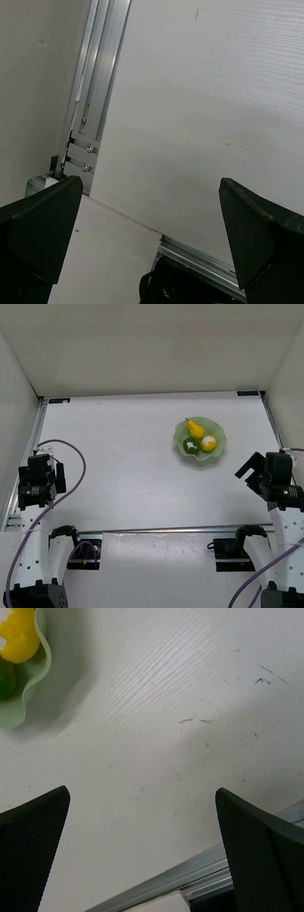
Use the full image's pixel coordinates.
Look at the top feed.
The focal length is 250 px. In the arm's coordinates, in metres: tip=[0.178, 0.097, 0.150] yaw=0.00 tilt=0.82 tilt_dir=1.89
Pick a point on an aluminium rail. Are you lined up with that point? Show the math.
Aluminium rail: pixel (102, 76)
Going straight down, the gripper lands at: (194, 155)
Error right in the image ≈ -0.127 m
Error up in the image ≈ 0.098 m
Image right, in the arm's axes = (cos(yaw), sin(yaw)) = (cos(0.00), sin(0.00)) = (1.000, 0.000)
Image up, in the arm's axes = (-sin(yaw), cos(yaw)) = (0.000, 1.000)
Move = error right · image right + error up · image up = -0.127 · (1.000, 0.000) + 0.098 · (0.000, 1.000) = (-0.127, 0.098) m
Goal = tip + move = (0.178, 0.097) + (-0.127, 0.098) = (0.051, 0.195) m
Length of the move = √((-0.127)² + 0.098²) = 0.160 m
Lined up (within 0.02 m)? 0.160 ≥ 0.02, so no
